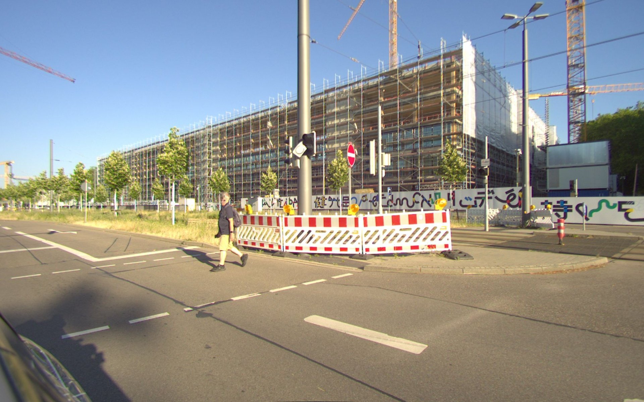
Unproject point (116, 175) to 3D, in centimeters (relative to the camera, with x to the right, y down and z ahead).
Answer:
(-1549, -187, 2591)

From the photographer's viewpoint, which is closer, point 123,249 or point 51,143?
point 123,249

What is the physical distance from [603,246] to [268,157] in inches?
2445

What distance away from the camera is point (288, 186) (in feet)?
212

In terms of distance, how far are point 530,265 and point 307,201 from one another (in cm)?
4538

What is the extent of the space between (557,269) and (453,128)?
41.1 meters

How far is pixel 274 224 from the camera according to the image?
29.8ft

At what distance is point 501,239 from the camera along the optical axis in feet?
42.6

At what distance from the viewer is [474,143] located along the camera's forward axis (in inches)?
1868

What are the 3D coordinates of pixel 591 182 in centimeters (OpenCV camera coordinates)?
(3309, -206, 4036)

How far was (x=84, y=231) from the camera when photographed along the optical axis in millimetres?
18633

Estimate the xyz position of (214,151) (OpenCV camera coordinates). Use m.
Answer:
(-24.47, -11.15, 79.62)

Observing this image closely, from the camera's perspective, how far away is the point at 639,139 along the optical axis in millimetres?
66620

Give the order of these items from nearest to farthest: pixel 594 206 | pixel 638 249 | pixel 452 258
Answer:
pixel 452 258 < pixel 638 249 < pixel 594 206

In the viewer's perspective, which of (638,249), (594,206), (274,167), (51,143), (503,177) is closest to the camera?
(638,249)

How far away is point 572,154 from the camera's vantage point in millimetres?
41613

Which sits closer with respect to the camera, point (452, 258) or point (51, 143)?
point (452, 258)

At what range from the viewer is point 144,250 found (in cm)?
1078

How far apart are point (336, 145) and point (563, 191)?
33.4m

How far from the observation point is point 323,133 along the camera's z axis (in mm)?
67047

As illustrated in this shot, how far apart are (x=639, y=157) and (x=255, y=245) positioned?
8616 centimetres

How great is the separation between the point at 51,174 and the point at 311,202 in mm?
34520

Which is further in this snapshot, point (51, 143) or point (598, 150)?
point (51, 143)
